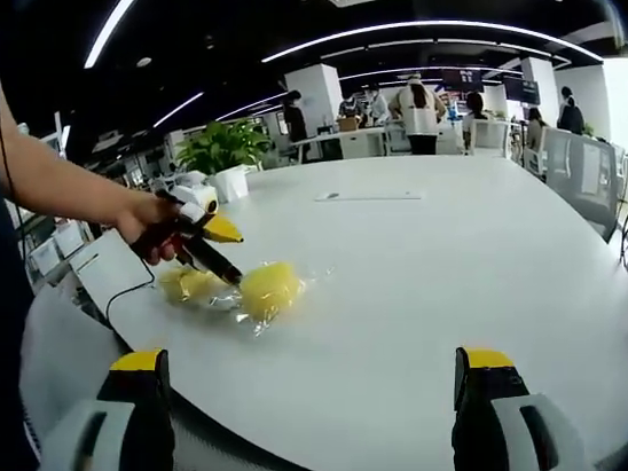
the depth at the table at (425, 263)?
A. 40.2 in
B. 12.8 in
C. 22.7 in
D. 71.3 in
B. 12.8 in

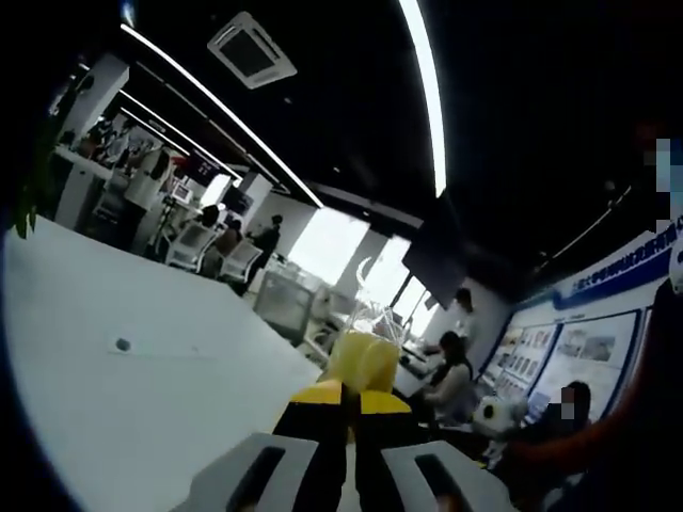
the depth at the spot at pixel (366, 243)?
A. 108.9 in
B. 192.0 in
B. 192.0 in

